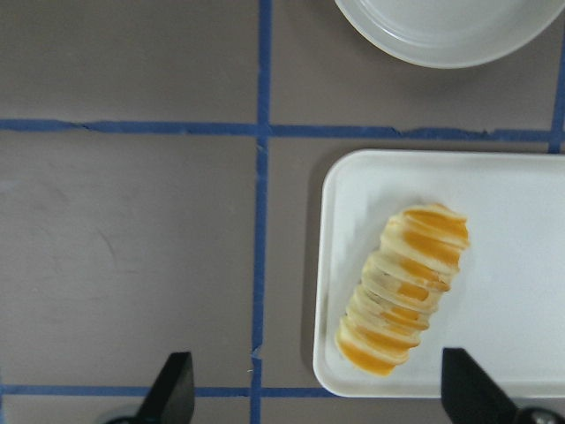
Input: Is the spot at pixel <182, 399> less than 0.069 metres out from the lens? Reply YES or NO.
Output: NO
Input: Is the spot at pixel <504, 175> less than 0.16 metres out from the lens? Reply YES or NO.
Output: NO
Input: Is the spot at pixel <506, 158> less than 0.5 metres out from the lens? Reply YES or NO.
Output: YES
